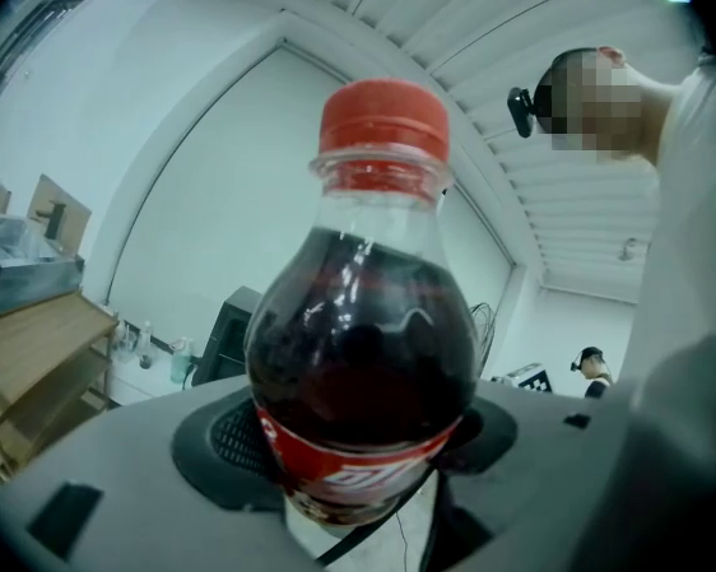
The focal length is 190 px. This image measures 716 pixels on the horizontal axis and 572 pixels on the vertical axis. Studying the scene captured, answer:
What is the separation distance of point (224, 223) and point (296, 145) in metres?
0.619

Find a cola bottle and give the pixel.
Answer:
[365, 342]

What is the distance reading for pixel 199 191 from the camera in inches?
29.73

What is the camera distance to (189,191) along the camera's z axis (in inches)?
28.69

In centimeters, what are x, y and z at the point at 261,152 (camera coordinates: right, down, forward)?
(-53.7, -75.3, 86.1)

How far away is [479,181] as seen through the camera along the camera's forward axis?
1.507m

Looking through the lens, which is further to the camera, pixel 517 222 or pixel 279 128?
pixel 517 222

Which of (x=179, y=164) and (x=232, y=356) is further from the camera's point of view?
(x=179, y=164)

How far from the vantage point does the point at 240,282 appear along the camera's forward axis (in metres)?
0.936

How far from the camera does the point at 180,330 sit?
80.7 cm

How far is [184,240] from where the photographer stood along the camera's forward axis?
764mm

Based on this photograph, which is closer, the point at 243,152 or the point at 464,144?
the point at 243,152

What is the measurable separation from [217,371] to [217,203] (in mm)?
833

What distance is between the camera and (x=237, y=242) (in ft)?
2.948

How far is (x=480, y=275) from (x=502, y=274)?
0.630 metres

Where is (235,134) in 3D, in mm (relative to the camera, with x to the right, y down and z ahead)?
(-685, -849, 770)

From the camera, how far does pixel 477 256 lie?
1904 mm

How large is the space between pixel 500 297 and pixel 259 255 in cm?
285.4
